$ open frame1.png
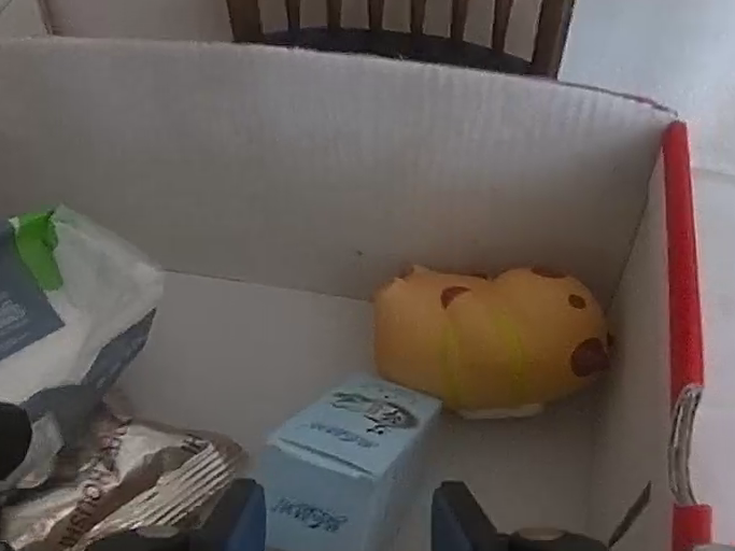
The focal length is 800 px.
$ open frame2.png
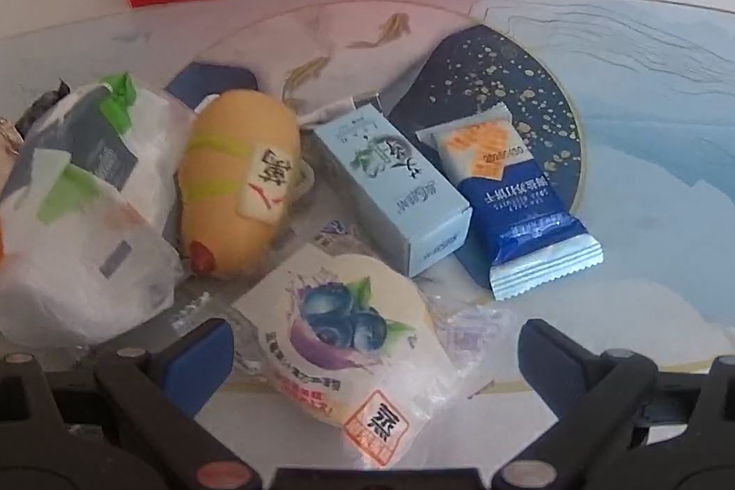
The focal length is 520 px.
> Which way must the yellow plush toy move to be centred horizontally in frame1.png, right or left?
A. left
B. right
A
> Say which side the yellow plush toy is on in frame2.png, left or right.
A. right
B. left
B
